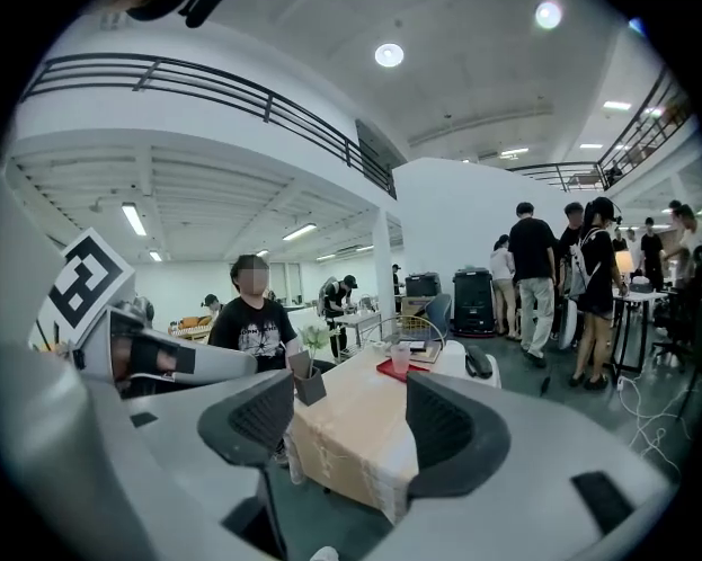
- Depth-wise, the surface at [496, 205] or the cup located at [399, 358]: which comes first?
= cup located at [399, 358]
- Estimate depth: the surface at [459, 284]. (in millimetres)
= 2374
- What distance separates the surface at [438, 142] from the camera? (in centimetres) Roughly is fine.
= 418
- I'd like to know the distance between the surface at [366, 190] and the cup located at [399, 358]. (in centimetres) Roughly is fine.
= 278
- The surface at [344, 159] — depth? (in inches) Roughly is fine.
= 98
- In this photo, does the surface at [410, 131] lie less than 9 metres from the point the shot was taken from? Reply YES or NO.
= YES.
